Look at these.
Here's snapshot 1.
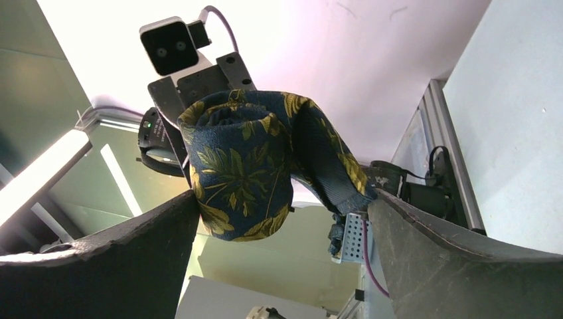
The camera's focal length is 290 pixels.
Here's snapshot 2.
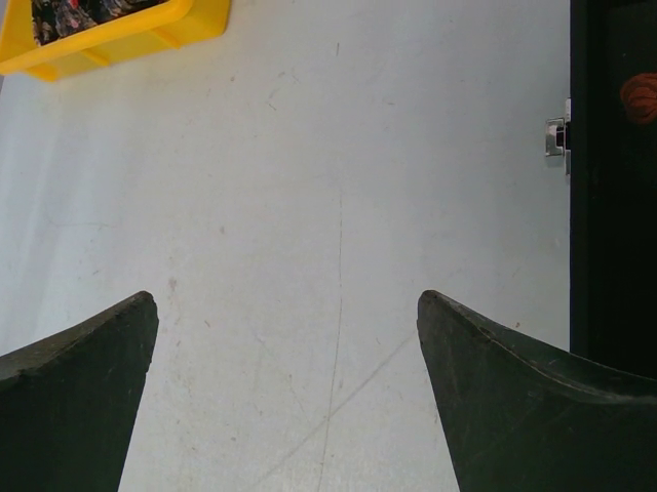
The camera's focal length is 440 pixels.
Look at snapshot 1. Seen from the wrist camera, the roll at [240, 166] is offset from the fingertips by 1.8 cm to the left.
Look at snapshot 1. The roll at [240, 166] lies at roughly 12.5 cm from the camera.
